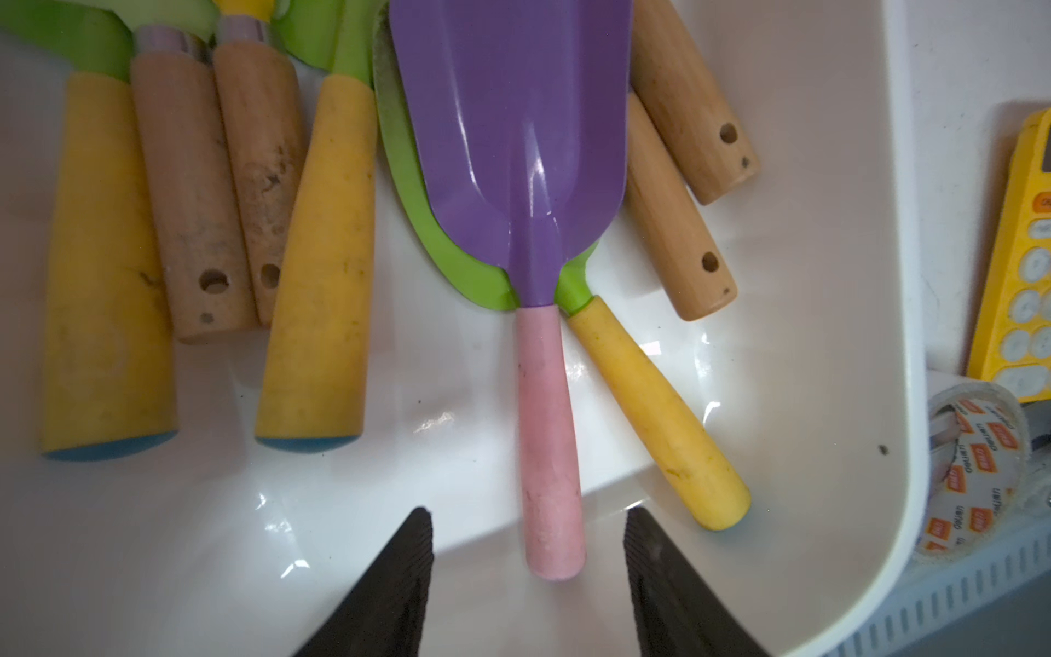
Question: To put the yellow handle near x=695, y=466 where the purple shovel near x=512, y=69 is, should it go right or left in the photo?
Answer: left

Question: can you tell me if the yellow handle near x=695, y=466 is down or up from the purple shovel near x=512, y=69 in the picture?
Answer: down

Question: To reach the pink handle near x=552, y=512, which vertical direction in the picture must the purple shovel near x=512, y=69 travel?
Answer: down

Question: The gripper's maximum opening is 3.9 centimeters. Is the yellow handle near x=695, y=466 narrow enough to go between the fingers?
Answer: yes

Question: Does the width of the pink handle near x=552, y=512 exceed 1 centimeter?
Answer: yes

